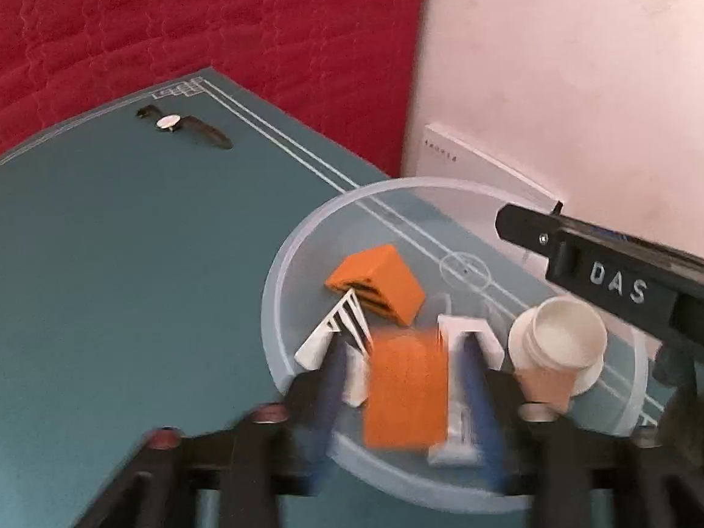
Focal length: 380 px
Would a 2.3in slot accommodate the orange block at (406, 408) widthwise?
yep
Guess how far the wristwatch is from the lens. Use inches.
around 13.6in
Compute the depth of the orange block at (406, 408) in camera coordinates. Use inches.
around 4.4in
